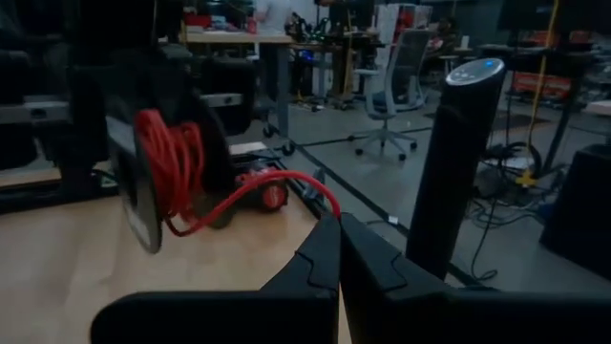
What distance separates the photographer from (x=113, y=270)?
15.52 inches

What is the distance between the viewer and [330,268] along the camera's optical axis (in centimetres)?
6.5

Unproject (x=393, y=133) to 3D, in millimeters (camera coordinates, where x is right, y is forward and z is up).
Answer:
(831, 3015, 390)

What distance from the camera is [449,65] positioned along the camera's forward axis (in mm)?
4418

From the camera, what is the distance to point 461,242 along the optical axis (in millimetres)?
1724

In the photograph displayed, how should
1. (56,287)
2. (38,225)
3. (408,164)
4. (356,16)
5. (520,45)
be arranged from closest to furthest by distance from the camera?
1. (56,287)
2. (38,225)
3. (520,45)
4. (408,164)
5. (356,16)

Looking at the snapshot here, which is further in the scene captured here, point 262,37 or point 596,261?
point 262,37

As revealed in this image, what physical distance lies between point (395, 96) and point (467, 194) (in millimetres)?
1919

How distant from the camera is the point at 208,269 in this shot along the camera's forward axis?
40.4 centimetres

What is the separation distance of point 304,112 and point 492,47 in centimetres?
232.5

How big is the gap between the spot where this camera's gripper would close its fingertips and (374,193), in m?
2.166

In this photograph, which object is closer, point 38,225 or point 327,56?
point 38,225

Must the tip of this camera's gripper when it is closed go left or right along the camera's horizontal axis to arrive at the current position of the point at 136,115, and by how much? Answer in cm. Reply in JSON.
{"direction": "left", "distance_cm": 10.4}

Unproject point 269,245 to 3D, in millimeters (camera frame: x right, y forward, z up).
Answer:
(-57, 456, -105)

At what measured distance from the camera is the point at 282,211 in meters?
0.537

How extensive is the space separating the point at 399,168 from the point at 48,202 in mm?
2433

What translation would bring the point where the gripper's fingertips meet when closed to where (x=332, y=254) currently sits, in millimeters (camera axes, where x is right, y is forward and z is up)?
(-5, -37, 0)

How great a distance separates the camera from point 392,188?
230.6 cm

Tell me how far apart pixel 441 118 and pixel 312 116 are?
318.7 centimetres

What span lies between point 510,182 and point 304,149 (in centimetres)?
166.6

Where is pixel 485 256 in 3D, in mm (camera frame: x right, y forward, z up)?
(940, 1634, -441)

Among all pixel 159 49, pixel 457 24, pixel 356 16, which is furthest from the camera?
pixel 457 24

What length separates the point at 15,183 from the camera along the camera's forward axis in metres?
0.569

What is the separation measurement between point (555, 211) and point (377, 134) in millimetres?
1626

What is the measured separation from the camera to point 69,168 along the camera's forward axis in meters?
0.522

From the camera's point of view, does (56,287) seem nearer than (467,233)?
Yes

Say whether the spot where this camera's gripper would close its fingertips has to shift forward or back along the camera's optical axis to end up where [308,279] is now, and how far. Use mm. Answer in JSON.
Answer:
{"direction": "back", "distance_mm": 48}
